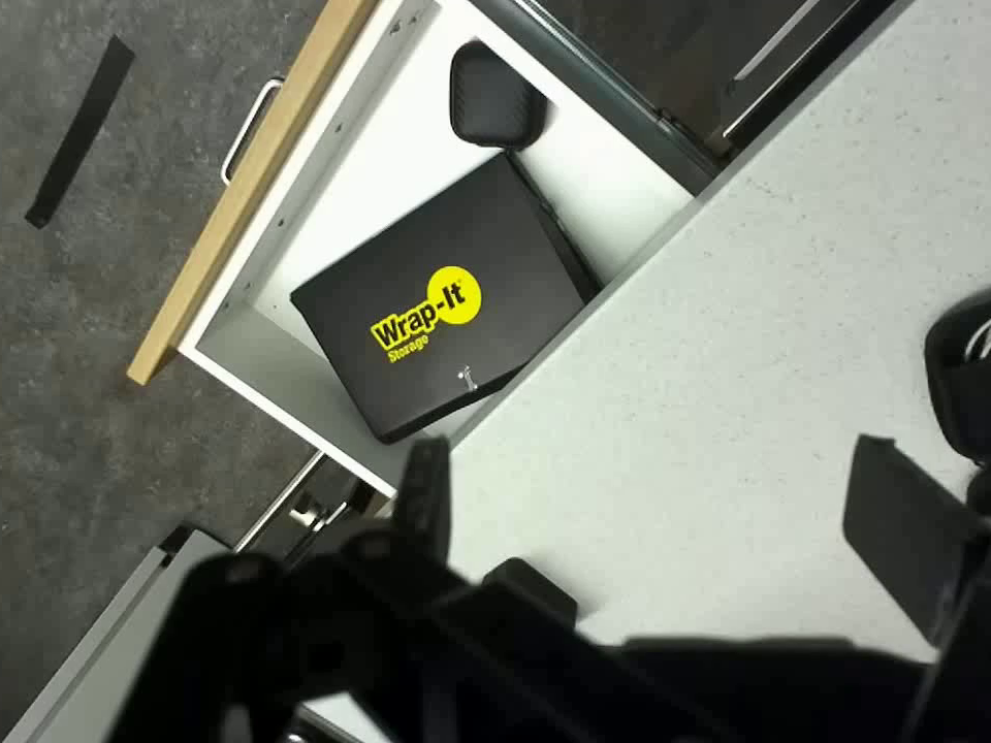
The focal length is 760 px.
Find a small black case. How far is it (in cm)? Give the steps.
Location: (498, 94)
Opposite edges: (450, 71), (532, 143)
Span in pixels = √((532 - 450)² + (143 - 71)²) = 109 px
True span ≈ 8.1 cm
Depth = focal length × true span / span in pixels = 760 × 8.1 / 109 = 56.5 cm
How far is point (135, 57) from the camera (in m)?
1.36
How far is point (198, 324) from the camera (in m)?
0.66
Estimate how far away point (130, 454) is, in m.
1.89
